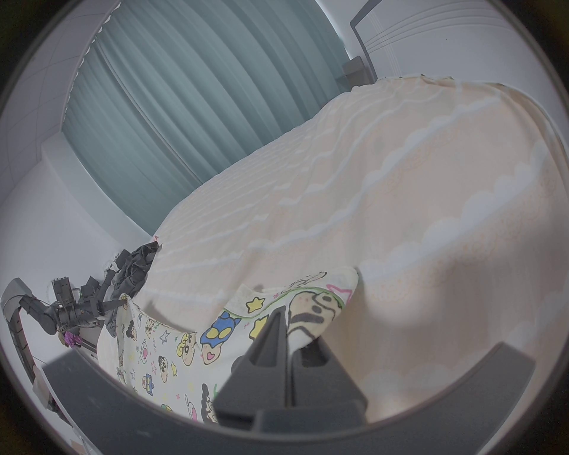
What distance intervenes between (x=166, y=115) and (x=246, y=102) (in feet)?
2.482

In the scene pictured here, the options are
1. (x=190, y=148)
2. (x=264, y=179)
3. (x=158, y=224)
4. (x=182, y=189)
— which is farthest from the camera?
(x=158, y=224)

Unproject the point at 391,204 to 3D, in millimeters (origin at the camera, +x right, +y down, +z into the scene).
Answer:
(83, -18, 103)

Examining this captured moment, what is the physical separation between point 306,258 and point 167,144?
1.750 metres

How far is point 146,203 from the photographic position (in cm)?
161.3

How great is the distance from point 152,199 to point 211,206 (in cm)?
175.4

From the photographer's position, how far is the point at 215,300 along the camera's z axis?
7.92 inches

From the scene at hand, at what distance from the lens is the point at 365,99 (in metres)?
0.219

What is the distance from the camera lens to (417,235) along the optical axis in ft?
0.261

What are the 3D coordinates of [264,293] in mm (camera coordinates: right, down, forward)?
(-20, 70, 154)

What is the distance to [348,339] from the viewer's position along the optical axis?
89 mm

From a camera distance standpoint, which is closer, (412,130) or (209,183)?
(412,130)

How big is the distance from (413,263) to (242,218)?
320mm

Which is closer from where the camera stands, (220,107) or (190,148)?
(220,107)

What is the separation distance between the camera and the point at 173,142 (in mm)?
1160

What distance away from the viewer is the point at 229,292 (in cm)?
19.5

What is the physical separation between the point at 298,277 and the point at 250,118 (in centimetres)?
134.3

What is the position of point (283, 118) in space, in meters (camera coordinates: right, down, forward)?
(-0.004, -0.872, 1.082)

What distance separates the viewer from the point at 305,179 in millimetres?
267

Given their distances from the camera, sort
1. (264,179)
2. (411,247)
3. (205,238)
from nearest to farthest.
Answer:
(411,247), (205,238), (264,179)

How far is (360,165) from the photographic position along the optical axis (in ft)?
0.493

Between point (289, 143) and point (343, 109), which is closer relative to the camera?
point (343, 109)

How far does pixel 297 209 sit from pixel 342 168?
8.6 centimetres
